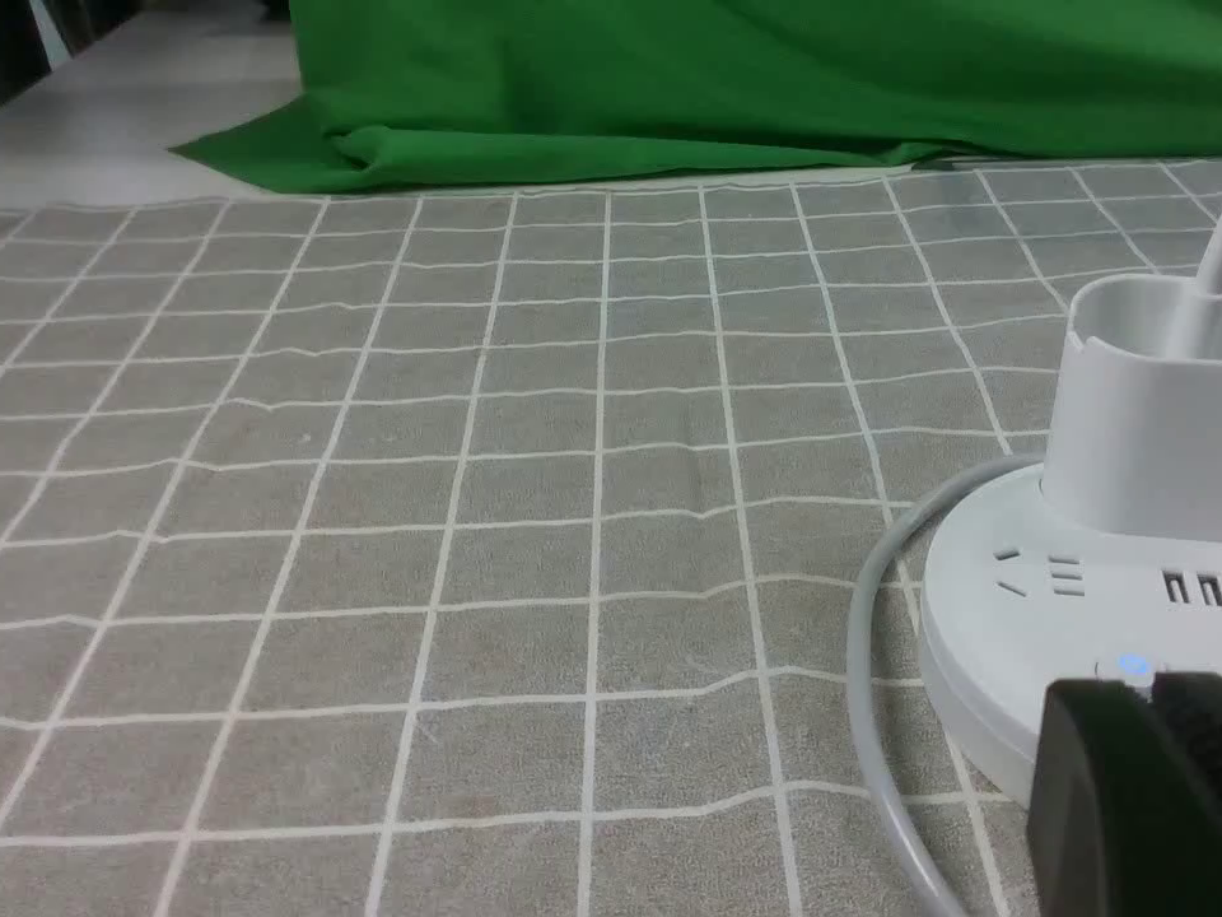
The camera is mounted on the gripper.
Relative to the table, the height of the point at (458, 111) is 2.9 cm.
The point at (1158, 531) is 3.0 cm above the table.
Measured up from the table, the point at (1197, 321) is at 8.0 cm.
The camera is 22.8 cm above the table.
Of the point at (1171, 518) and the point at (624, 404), the point at (624, 404) is lower.
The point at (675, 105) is 2.8 cm above the table.
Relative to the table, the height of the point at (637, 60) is 5.1 cm.
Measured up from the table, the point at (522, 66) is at 4.8 cm.
